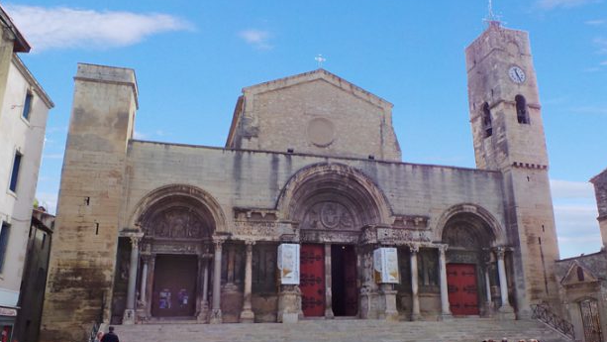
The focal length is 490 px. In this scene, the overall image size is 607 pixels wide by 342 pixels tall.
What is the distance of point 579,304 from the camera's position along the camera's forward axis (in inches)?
749

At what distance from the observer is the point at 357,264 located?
20.0 metres

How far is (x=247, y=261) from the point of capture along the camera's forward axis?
17984 mm

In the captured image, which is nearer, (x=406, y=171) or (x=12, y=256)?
(x=12, y=256)

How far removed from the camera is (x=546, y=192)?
21.4 metres

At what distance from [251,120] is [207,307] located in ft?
25.9

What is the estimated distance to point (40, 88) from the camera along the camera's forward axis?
16.5 meters

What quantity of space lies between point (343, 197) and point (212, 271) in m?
6.05

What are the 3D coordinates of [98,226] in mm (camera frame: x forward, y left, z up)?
(16700, 6800, -1844)

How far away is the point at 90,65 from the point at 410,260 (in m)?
14.2

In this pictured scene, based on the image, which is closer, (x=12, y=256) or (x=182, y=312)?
(x=12, y=256)

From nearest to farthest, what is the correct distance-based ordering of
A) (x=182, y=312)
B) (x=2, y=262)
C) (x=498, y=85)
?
(x=2, y=262) < (x=182, y=312) < (x=498, y=85)

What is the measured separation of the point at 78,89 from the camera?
18.0m

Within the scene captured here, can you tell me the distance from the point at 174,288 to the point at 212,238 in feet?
8.26

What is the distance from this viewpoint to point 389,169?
20626 mm

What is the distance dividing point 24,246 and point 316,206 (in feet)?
33.9

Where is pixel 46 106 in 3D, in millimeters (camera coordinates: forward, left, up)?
(17224, 8753, 2189)

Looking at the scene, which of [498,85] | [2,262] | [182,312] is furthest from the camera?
[498,85]

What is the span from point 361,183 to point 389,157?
331 cm

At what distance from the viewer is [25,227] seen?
1571 cm

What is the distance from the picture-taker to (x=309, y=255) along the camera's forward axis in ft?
64.2

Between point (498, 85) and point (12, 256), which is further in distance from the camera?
point (498, 85)

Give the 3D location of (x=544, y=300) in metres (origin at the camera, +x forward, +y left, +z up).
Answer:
(19.67, -9.77, -5.27)
